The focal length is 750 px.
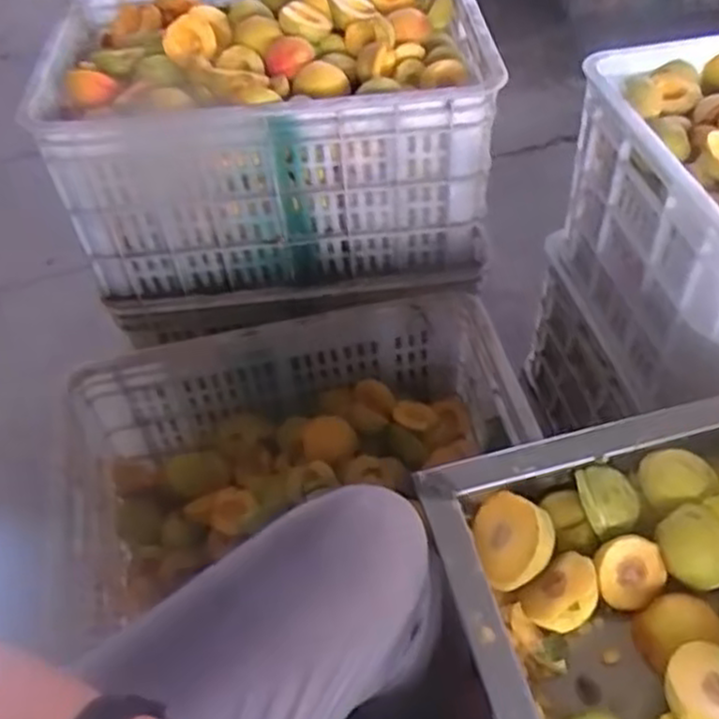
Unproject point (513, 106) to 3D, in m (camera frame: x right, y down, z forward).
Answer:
(0.338, -0.558, 1.606)

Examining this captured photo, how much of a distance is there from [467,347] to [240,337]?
29.4 cm

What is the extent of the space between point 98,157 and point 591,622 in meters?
0.647

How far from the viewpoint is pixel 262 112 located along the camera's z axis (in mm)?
775

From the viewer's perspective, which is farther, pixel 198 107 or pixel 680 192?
pixel 198 107

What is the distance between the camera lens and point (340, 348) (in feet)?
3.218

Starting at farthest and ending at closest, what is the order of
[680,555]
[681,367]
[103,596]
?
[103,596] → [681,367] → [680,555]

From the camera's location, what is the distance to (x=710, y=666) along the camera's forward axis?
19.87 inches

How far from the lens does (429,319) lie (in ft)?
3.132

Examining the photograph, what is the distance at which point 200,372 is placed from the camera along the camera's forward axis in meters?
0.941

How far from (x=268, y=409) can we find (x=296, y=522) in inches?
19.55

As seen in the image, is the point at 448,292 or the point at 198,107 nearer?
the point at 198,107

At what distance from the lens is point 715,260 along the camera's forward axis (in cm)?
64.0

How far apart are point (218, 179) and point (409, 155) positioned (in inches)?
8.61

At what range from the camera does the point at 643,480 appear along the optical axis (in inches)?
23.22

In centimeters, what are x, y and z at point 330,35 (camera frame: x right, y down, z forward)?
(-3.5, -39.0, 87.7)

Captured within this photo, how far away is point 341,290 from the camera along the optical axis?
96.4 cm

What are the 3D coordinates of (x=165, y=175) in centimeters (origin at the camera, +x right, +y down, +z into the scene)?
(-21.6, -20.5, 82.6)

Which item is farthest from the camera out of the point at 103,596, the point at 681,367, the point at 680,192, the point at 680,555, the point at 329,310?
the point at 329,310

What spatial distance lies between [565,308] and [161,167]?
0.553 metres

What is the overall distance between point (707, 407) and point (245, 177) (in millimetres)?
539

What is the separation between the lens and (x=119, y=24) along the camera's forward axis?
3.110 ft

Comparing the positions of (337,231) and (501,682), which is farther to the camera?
(337,231)
